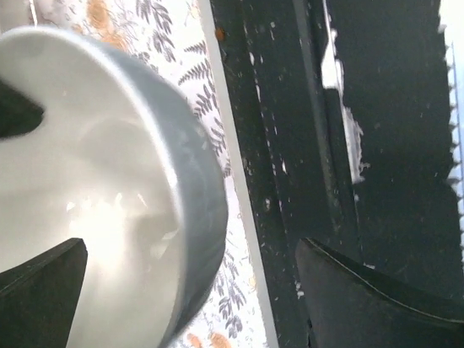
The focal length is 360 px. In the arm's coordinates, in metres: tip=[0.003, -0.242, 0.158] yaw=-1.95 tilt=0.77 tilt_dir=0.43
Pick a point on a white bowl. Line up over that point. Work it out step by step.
White bowl: at (106, 179)
Where the gripper would land: (193, 239)
Error right in the image ~ -0.037 m
Error up in the image ~ 0.022 m
Image right, in the arm's axes = (cos(yaw), sin(yaw)) = (cos(-1.95), sin(-1.95)) = (-0.370, -0.929)
Image up, in the arm's axes = (-sin(yaw), cos(yaw)) = (0.929, -0.370)
Move = error right * image right + error up * image up = -0.037 * (-0.370, -0.929) + 0.022 * (0.929, -0.370) = (0.034, 0.026) m
Target = tip + move = (0.003, -0.242) + (0.034, 0.026) = (0.037, -0.216) m
Distance to move = sqrt(0.034**2 + 0.026**2) = 0.043 m
Lined up before moving (within 0.02 m)? 0.043 >= 0.02, so no
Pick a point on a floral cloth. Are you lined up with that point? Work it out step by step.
Floral cloth: at (143, 19)
Where the gripper would land: (193, 239)
Error right in the image ~ -0.160 m
Error up in the image ~ 0.099 m
Image right, in the arm's axes = (cos(yaw), sin(yaw)) = (cos(-1.95), sin(-1.95)) = (-0.370, -0.929)
Image up, in the arm's axes = (-sin(yaw), cos(yaw)) = (0.929, -0.370)
Move = error right * image right + error up * image up = -0.160 * (-0.370, -0.929) + 0.099 * (0.929, -0.370) = (0.151, 0.112) m
Target = tip + move = (0.003, -0.242) + (0.151, 0.112) = (0.154, -0.130) m
Distance to move = sqrt(0.151**2 + 0.112**2) = 0.188 m
Lined up (within 0.02 m)? 0.188 >= 0.02, so no
